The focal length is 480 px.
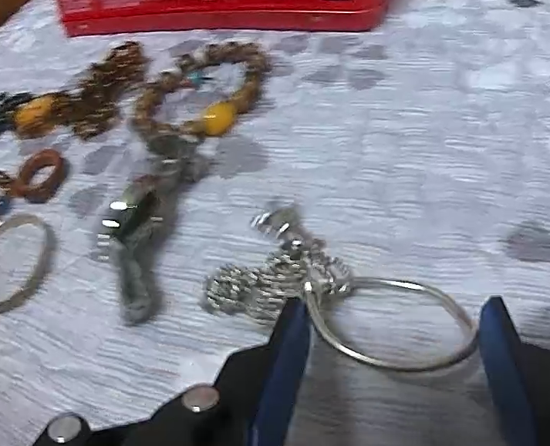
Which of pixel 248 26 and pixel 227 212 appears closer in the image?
pixel 227 212

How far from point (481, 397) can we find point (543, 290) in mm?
42

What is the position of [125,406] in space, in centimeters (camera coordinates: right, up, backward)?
(-5.0, -5.7, -13.6)

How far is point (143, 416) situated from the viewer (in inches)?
5.24

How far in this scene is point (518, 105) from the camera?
190 mm

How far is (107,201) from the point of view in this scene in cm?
19.8

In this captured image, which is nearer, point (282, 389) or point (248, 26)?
point (282, 389)

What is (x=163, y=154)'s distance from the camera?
190 mm

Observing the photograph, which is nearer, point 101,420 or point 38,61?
point 101,420

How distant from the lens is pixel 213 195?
0.188 metres

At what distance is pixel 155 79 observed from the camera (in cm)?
23.9

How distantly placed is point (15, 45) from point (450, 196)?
37.3 cm

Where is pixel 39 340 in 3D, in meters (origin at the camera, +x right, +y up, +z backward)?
(-0.091, -0.043, -0.159)

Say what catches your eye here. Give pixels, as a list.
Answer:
- thin silver ring bangle [397,326]

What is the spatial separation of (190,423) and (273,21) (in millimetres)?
243

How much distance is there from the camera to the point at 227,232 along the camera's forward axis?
17.5 centimetres

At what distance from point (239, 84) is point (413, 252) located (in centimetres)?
13.2

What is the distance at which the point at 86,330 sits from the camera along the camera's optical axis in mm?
158
